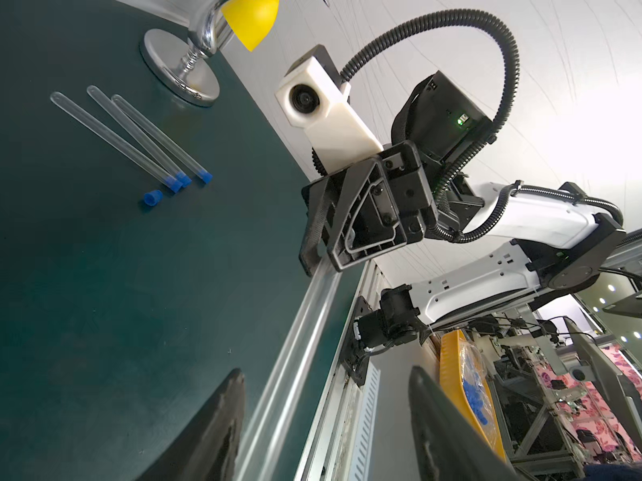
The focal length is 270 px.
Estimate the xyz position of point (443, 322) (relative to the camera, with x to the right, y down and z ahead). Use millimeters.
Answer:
(227, 141, 499)

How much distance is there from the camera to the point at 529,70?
0.577 meters

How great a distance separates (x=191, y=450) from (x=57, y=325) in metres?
0.262

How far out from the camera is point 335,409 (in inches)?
17.31

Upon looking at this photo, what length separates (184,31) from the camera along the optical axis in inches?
24.27

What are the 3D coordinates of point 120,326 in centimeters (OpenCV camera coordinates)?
(-19.7, 7.9, 27.1)

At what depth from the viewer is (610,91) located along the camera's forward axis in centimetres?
54.9

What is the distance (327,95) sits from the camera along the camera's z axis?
172 millimetres

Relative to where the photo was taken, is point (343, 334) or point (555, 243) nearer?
point (555, 243)

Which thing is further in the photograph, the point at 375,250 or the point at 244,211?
the point at 244,211

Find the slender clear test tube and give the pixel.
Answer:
(303, 329)

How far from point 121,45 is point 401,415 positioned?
82.6 centimetres

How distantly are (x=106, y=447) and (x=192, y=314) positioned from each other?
5.10 inches

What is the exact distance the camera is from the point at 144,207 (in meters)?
0.347

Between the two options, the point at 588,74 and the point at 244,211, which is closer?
the point at 244,211

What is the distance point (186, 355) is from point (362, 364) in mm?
338

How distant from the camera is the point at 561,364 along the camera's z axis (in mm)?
736

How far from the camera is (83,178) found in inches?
12.06

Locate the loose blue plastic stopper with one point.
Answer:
(152,197)
